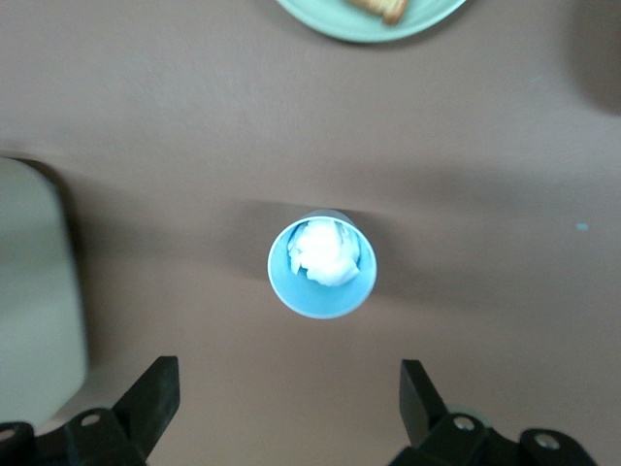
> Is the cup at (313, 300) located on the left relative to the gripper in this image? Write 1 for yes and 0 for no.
0
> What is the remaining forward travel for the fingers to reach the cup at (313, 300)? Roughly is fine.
Approximately 13 centimeters
